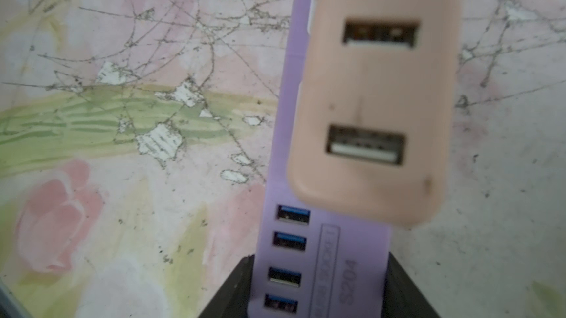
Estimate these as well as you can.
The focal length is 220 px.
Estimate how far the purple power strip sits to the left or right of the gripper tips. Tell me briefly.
0.2 inches to the right, approximately.
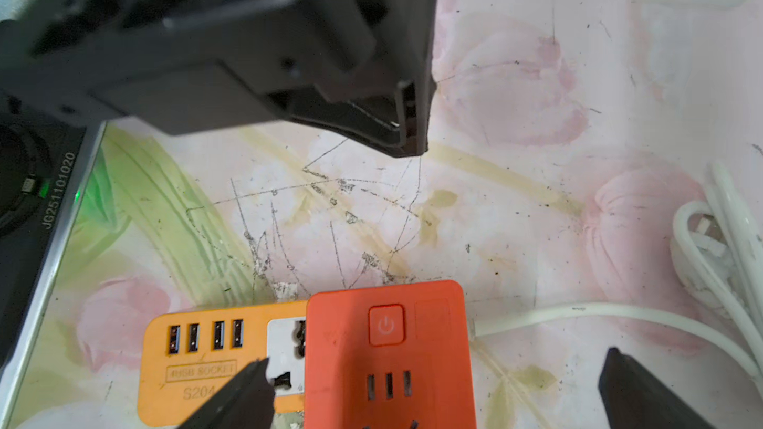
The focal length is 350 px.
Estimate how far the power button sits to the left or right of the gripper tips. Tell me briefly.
0.7 inches to the left, approximately.
